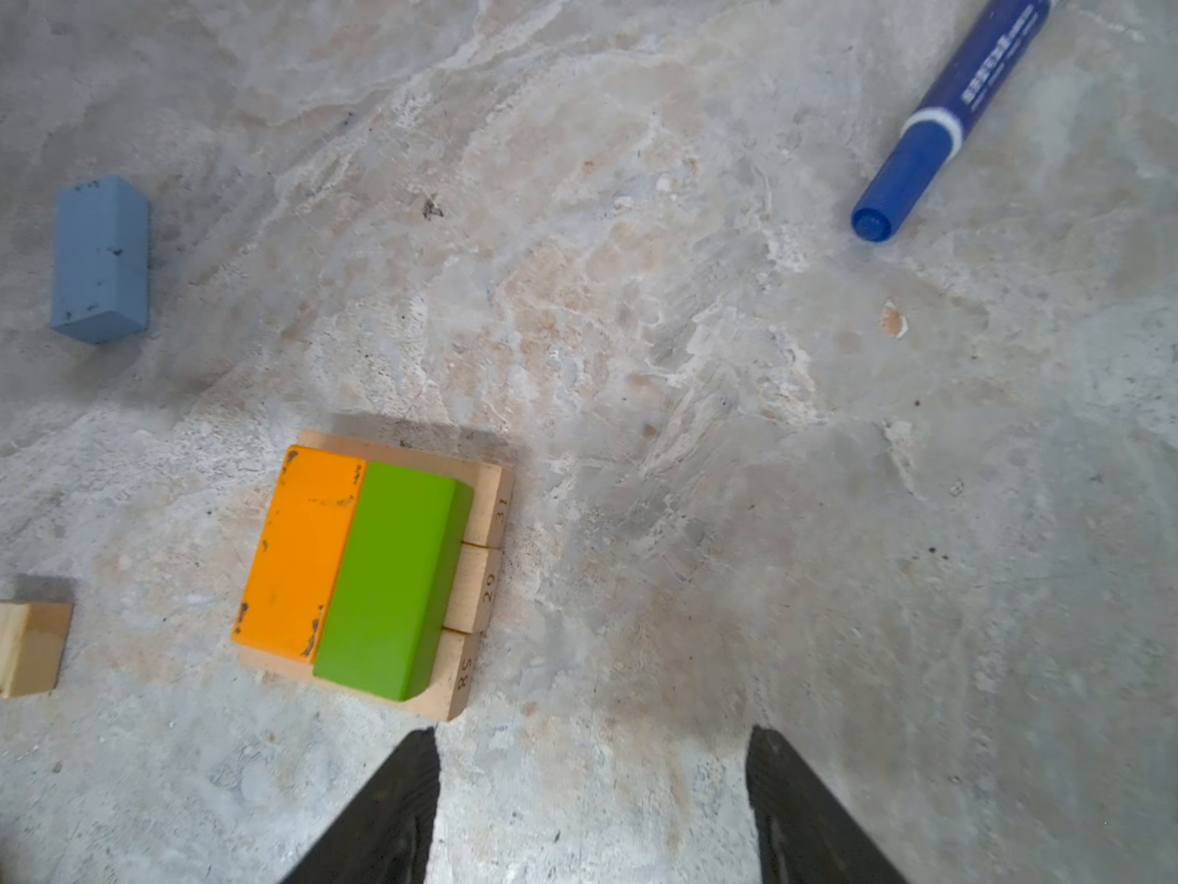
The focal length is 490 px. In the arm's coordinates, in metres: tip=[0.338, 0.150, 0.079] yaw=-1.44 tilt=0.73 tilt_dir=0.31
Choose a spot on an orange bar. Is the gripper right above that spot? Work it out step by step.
Orange bar: at (283, 609)
Where the gripper would land: (614, 699)
Offset right in the image ≈ -0.095 m
Offset up in the image ≈ 0.026 m
Image right, in the arm's axes = (cos(yaw), sin(yaw)) = (cos(-1.44), sin(-1.44)) = (0.130, -0.991)
Image up, in the arm's axes = (-sin(yaw), cos(yaw)) = (0.991, 0.130)
Move = offset right × image right + offset up × image up = -0.095 × (0.130, -0.991) + 0.026 × (0.991, 0.130) = (0.013, 0.098) m
New position = tip + move = (0.338, 0.150) + (0.013, 0.098) = (0.351, 0.248) m
Length of the move = √(0.013² + 0.098²) = 0.099 m
Lined up (within 0.02 m)? 0.099 ≥ 0.02, so no
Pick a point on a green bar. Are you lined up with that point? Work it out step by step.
Green bar: at (376, 652)
Where the gripper would land: (614, 699)
Offset right in the image ≈ -0.065 m
Offset up in the image ≈ 0.015 m
Image right, in the arm's axes = (cos(yaw), sin(yaw)) = (cos(-1.44), sin(-1.44)) = (0.130, -0.991)
Image up, in the arm's axes = (-sin(yaw), cos(yaw)) = (0.991, 0.130)
Move = offset right × image right + offset up × image up = -0.065 × (0.130, -0.991) + 0.015 × (0.991, 0.130) = (0.006, 0.066) m
New position = tip + move = (0.338, 0.150) + (0.006, 0.066) = (0.344, 0.216) m
Length of the move = √(0.006² + 0.066²) = 0.066 m
Lined up (within 0.02 m)? 0.066 ≥ 0.02, so no
